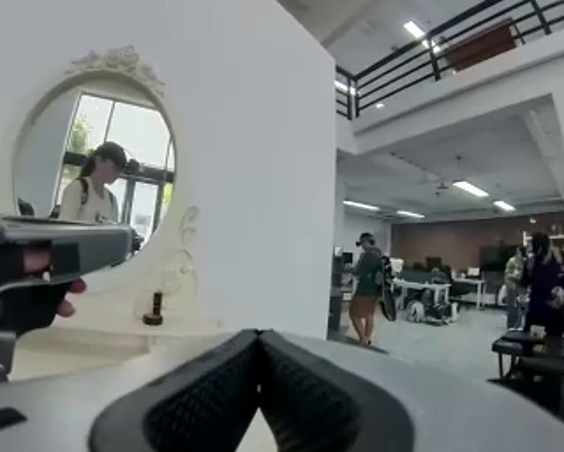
[INFO] 3D distance between the point at 69,170 and the point at 379,90: 145 inches
[INFO] Distance (the point at 85,152, the point at 304,32): 43 inches
[INFO] depth of the point at 423,82: 103 inches
[INFO] the point at 203,29 range from camera: 31 inches
